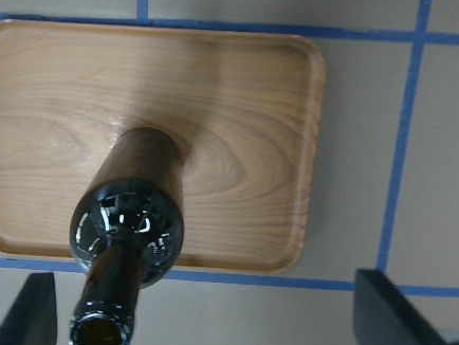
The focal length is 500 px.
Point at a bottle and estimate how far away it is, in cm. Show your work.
Position in the image: (126, 230)
Endpoints: (70, 243), (181, 243)
Size in pixels = 181 - 70 = 111 px
Actual size ≈ 6.7 cm
Distance = focal length · actual size / size in pixels = 500 · 6.7 / 111 = 30.2 cm
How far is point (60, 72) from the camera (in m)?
0.444
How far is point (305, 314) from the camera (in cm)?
49.0
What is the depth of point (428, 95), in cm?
44.0
